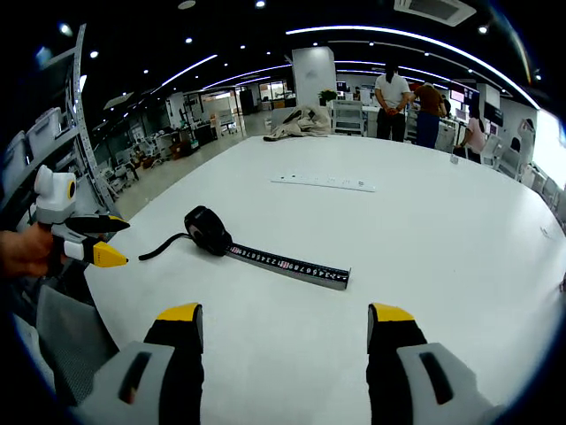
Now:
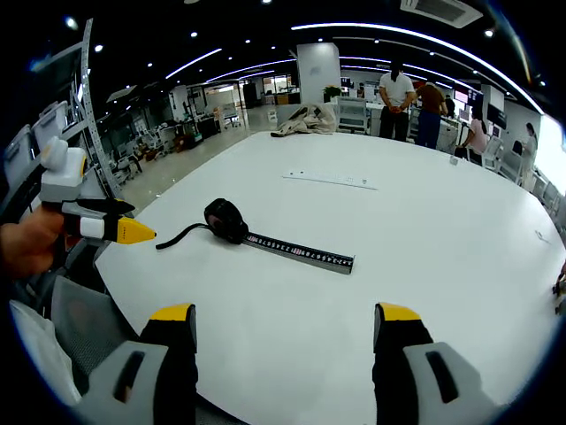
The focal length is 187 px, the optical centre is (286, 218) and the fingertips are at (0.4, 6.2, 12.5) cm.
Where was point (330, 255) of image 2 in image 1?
[322, 268]
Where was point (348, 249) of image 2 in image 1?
[341, 260]
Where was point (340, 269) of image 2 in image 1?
[333, 285]
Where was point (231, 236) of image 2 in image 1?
[212, 248]
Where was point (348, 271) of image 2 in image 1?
[342, 287]
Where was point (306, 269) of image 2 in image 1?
[295, 284]
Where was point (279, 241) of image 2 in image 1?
[264, 253]
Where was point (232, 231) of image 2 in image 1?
[212, 242]
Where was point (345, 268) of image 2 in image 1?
[339, 283]
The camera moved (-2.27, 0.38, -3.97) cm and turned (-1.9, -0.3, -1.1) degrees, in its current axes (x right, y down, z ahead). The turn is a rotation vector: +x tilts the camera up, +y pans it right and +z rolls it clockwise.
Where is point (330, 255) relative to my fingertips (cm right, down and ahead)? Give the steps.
Match in image 1: (322, 268)
Lens distortion: small
Corrected for the turn = (322, 268) rotated by (1.9, 0.3, 1.1) degrees = (322, 262)
Shift in x = 322 - 330 = -8 px, too small to triangulate
Estimated depth ~ 31.7 cm
Right of the camera ~ 7.7 cm
Down from the camera ~ 6.4 cm
From the fingertips = (right, down, depth) - fingertips = (7.7, 6.4, 31.7) - (0.4, 6.2, 12.5) = (7.3, 0.2, 19.2) cm
If I closed now, would that point be between the fingertips? no
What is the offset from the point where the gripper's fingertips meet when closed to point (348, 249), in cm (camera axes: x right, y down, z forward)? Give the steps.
Match in image 1: (341, 260)
Lens distortion: small
Corrected for the turn = (341, 260) rotated by (1.9, 0.3, 1.1) degrees = (341, 255)
Shift in x = 341 - 348 = -7 px, too small to triangulate
Estimated depth ~ 33.9 cm
Right of the camera ~ 11.7 cm
Down from the camera ~ 5.8 cm
From the fingertips = (right, down, depth) - fingertips = (11.7, 5.8, 33.9) - (0.4, 6.2, 12.5) = (11.3, -0.4, 21.4) cm
If I closed now, would that point be between the fingertips? no
